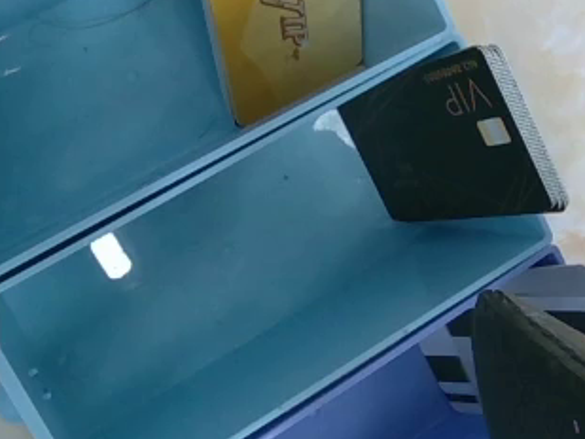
### Tell me how far into the scene the point at (343,330) sits, measured from the camera.
(1) 27.2 centimetres
(2) 57.6 centimetres
(3) 121.7 centimetres
(4) 257.3 centimetres
1

### Check whether the point at (201,201) lies at a greater depth than the point at (419,313).
(1) Yes
(2) No
1

### how far away is the point at (305,212) from the point at (86,65)
(1) 9.8 centimetres
(2) 19.4 centimetres
1

### How far away from the viewer does the point at (381,332) sit?
(1) 159.6 centimetres
(2) 86.7 centimetres
(3) 47.1 centimetres
(4) 25.6 centimetres
4

### Check whether the distance from the camera to the point at (305,212) is below 16 centimetres.
(1) No
(2) Yes
1

